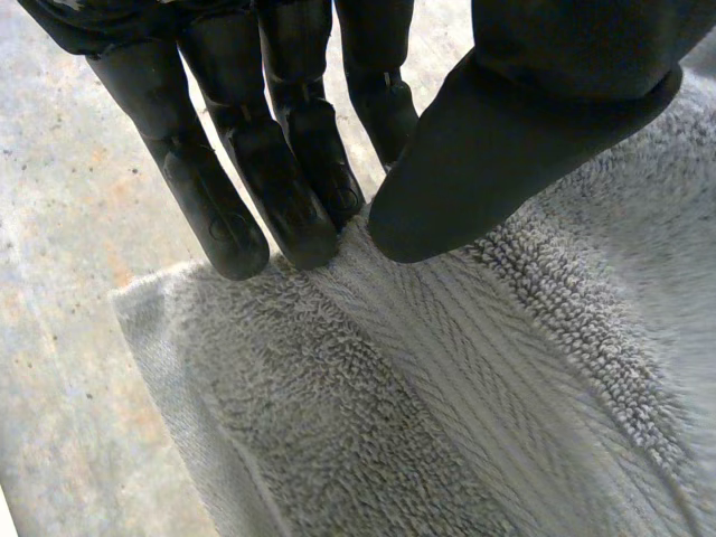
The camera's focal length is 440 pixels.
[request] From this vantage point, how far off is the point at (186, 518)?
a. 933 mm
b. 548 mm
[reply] b
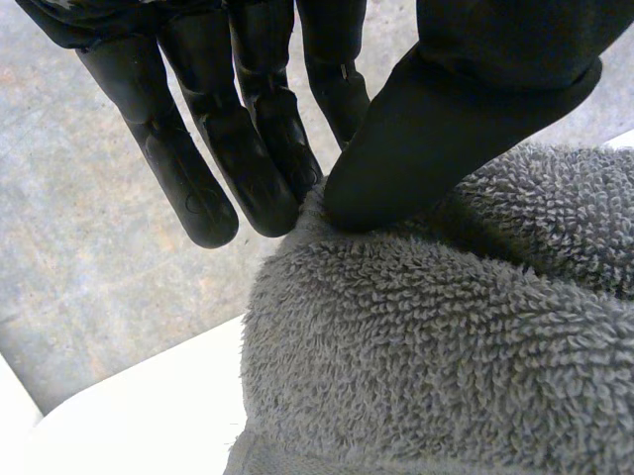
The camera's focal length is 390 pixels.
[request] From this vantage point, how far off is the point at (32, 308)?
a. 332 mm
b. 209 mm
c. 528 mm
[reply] c
